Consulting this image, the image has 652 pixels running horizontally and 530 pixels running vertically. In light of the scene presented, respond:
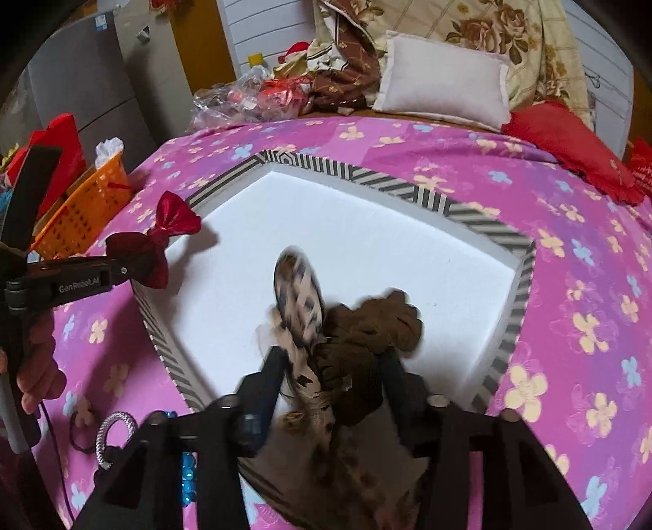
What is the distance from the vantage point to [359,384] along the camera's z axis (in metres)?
0.113

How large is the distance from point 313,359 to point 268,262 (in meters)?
0.118

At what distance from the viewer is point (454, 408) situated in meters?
0.070

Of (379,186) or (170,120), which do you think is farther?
(170,120)

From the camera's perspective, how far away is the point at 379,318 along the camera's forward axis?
0.137 meters

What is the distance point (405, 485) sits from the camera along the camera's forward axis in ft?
0.330

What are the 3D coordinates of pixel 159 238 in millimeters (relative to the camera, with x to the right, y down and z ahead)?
(-157, -48, 193)

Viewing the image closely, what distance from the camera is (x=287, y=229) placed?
9.22 inches

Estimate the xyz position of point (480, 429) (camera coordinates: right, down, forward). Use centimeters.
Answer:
(5.1, 4.6, 6.3)

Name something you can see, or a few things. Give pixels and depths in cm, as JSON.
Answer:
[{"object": "brown hair accessory", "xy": [326, 326], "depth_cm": 13.6}]

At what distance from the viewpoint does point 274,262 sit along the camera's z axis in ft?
0.691

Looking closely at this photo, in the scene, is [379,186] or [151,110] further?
[151,110]

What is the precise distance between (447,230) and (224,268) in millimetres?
203

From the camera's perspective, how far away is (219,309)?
0.624 feet

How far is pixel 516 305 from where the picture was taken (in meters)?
0.129

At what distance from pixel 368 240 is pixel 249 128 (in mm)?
567

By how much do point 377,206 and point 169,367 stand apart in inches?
8.70

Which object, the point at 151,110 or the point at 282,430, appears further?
the point at 151,110
